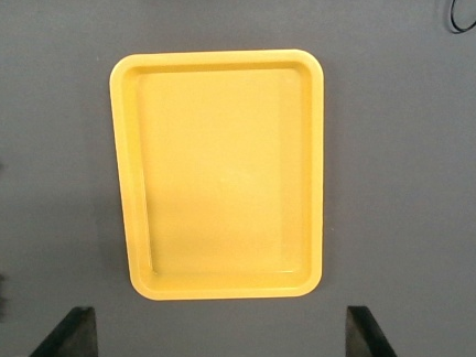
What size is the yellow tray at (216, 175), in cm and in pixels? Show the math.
True size ≈ 33.6 cm
Opposite edges: (216, 52), (222, 299)
Size in the image = sqrt((222 - 216)^2 + (299 - 52)^2) = 247 px
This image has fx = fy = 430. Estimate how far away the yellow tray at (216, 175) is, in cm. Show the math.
Distance from the camera = focal length * true size / size in the image = 430 * 33.6 / 247 = 58.5 cm
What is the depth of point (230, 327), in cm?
64.0
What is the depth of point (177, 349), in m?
0.651
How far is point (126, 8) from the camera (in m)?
0.537
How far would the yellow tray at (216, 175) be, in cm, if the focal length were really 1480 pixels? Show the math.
Distance from the camera = focal length * true size / size in the image = 1480 * 33.6 / 247 = 201.3 cm
